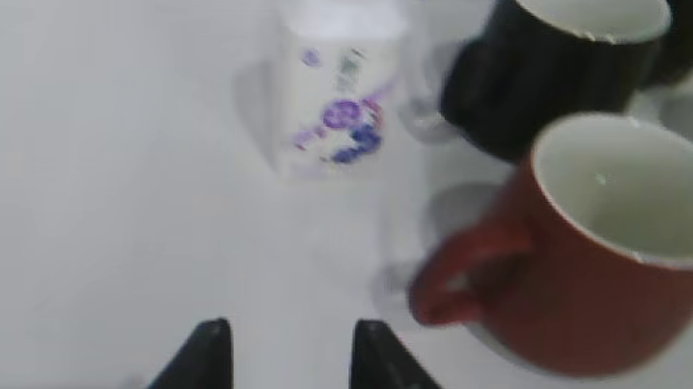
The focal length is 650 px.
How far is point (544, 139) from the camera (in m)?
0.259
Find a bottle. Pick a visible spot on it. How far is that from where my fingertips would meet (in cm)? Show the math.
Where the fingertips would meet: at (292, 384), depth ≈ 12.0 cm
Bottle: at (343, 20), depth ≈ 28.1 cm
Forward = object depth - fingertip depth = 28.1 - 12.0 = 16.1 cm
Right of the fingertips ≈ 2.6 cm
Down from the fingertips ≈ -11.0 cm
Distance = √(forward² + right² + down²) = √(16.1² + 2.6² + (-11.0)²) = 19.7 cm
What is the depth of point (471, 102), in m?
0.360
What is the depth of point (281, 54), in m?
0.301
